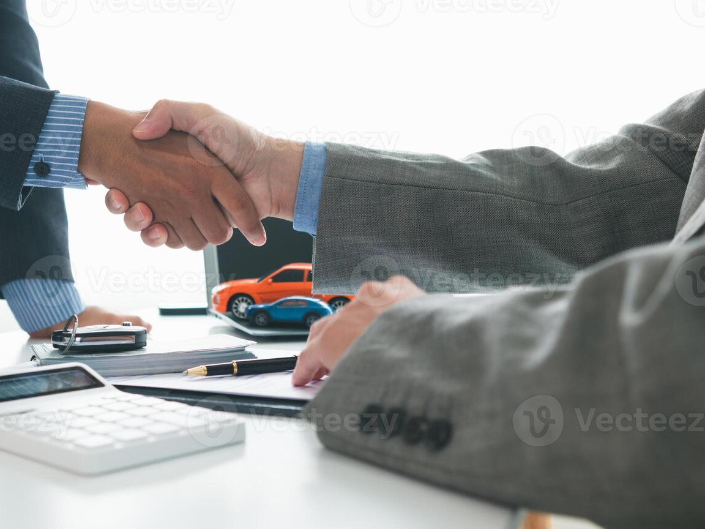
- Of the two, the pen with gold trim near (245, 367) and the white calculator, which one is farther back?
- The pen with gold trim.
- What's the depth of point (404, 196) in this frame? Report lengths in millimeters.
- 771 mm.
- Estimate the distance between the camera and the dark clipboard. Report lengths in millimeters.
- 572 mm.
